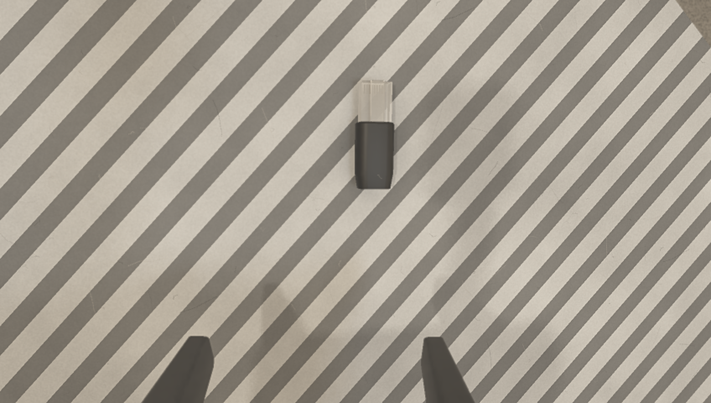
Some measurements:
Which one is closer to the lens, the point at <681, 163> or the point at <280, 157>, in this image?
the point at <280, 157>
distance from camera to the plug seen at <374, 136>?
16.0 centimeters
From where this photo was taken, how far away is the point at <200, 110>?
15.9 centimeters
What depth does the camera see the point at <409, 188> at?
17.6 centimeters
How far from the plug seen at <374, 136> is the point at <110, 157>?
9.5 centimeters
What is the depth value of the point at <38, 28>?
14.6 centimeters
